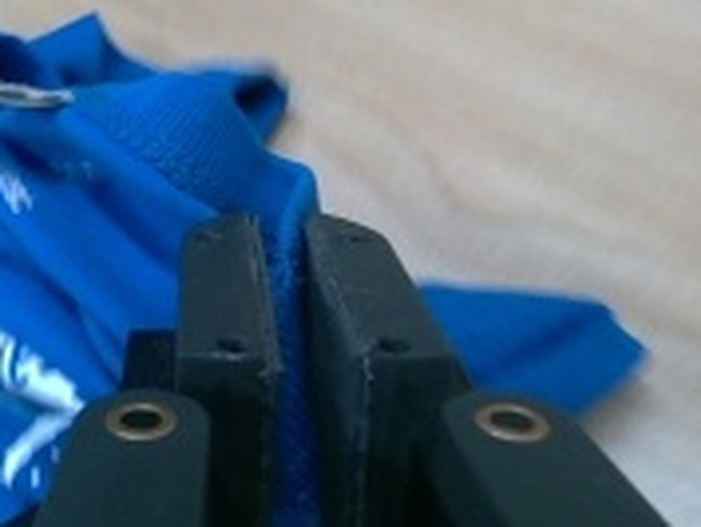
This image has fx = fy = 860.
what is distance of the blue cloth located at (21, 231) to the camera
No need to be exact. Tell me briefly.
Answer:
About 14 cm.
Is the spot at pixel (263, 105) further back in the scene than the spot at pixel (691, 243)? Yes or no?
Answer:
yes
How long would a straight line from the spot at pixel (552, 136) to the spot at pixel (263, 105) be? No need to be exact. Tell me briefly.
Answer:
approx 7 cm
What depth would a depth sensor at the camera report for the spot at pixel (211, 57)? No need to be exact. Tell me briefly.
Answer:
Estimated at 22 cm.
